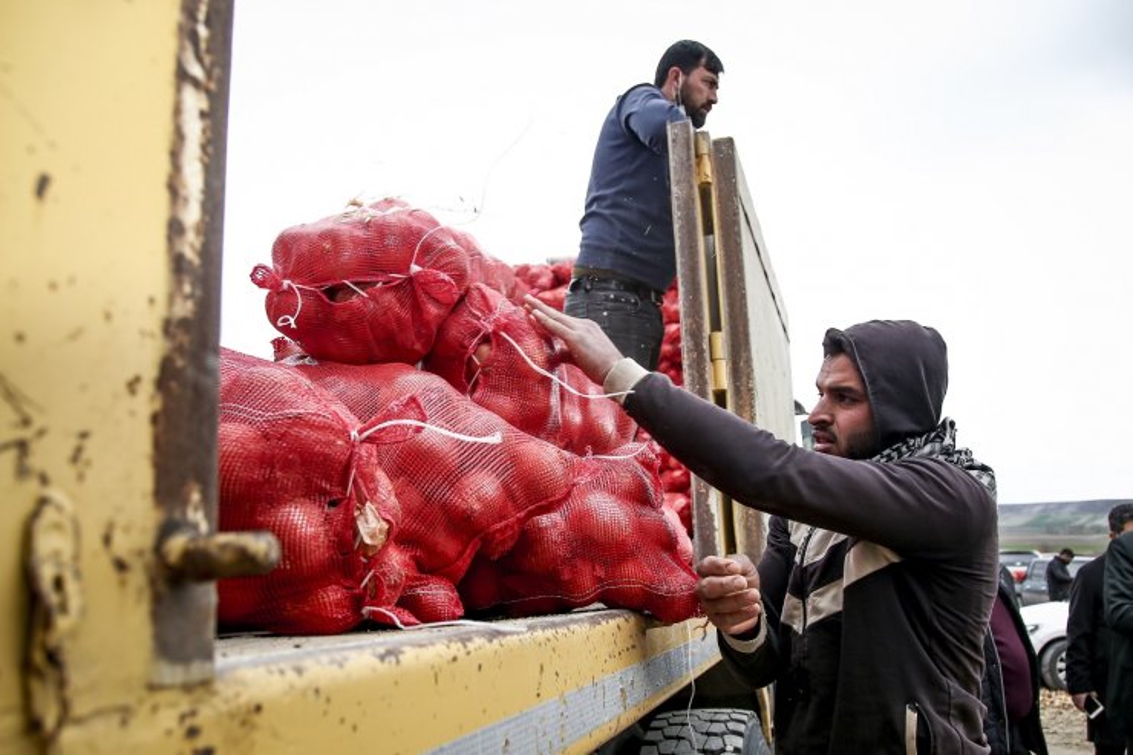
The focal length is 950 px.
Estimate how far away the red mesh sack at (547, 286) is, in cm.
421.1
